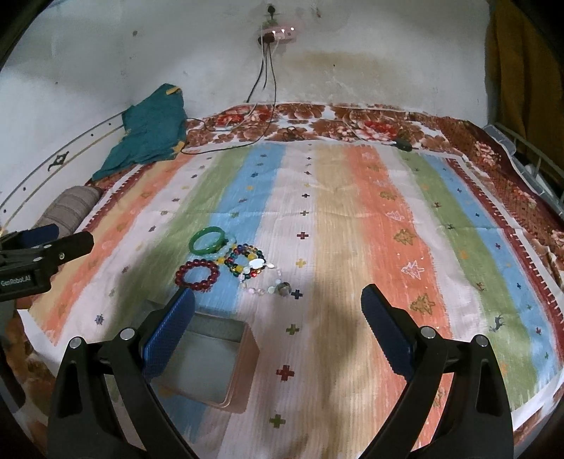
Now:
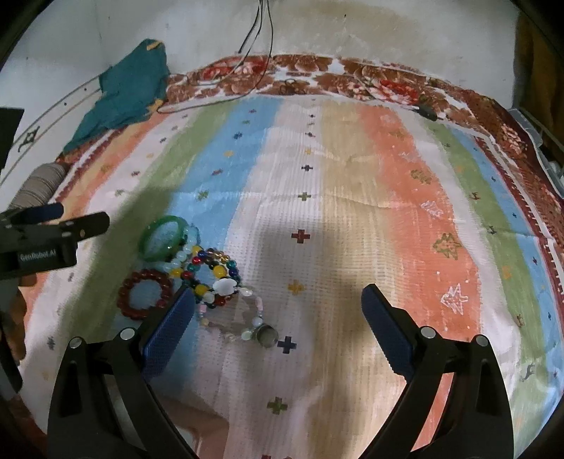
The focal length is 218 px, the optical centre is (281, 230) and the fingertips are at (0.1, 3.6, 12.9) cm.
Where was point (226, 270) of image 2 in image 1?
[256, 256]
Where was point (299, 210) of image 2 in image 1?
[302, 221]
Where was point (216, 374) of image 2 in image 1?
[251, 315]
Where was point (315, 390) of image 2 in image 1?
[316, 319]
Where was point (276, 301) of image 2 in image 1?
[289, 271]
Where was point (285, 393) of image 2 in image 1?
[297, 321]
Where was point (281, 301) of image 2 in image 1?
[292, 271]
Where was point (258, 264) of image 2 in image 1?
[277, 251]
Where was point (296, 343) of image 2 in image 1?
[302, 293]
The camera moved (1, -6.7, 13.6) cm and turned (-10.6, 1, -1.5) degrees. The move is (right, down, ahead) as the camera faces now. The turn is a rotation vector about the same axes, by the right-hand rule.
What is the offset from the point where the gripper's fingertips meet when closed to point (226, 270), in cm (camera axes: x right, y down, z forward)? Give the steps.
Same point in image 1: (256, 256)
Lens distortion: small
Corrected for the turn = (256, 256) rotated by (10.6, -1, 1.5) degrees = (252, 215)
Disparity in y = 215 - 270 = -55 px
Pixels from centre = 215 - 230 = -15 px
Depth = (focal length * move down - pixels from centre * move ahead) / disparity = (218 * (-6.7) - (-15) * 13.6) / (-55) = (-1460.6 - (-204)) / (-55) = -1256.6 / (-55) = 22.8 cm
Right of the camera ≈ -6.0 cm
Down from the camera ≈ 4.3 cm
From the fingertips = (right, down, depth) - fingertips = (-6.0, 4.3, 22.8) - (0.1, 3.6, 12.9) = (-6.1, 0.7, 9.9) cm
Between the fingers? no
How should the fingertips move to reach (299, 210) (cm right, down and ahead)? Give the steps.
Same point in image 1: (302, 221)
Lens distortion: small
Corrected for the turn = (302, 221) rotated by (10.6, -1, 1.5) degrees = (299, 180)
Disparity in y = 180 - 210 = -30 px
Pixels from centre = 180 - 230 = -50 px
Depth = (focal length * move down - pixels from centre * move ahead) / disparity = (218 * (-6.7) - (-50) * 13.6) / (-30) = (-1460.6 - (-680)) / (-30) = -780.6 / (-30) = 26.0 cm
Right of the camera = (x - centre x) * depth / focal length = (299 - 281) * 26.0 / 218 = 2.1 cm
Down from the camera = (y - centre y) * depth / focal length = (210 - 230) * 26.0 / 218 = -2.4 cm
From the fingertips = (right, down, depth) - fingertips = (2.1, -2.4, 26.0) - (0.1, 3.6, 12.9) = (2.0, -6.0, 13.1) cm
Between the fingers? no
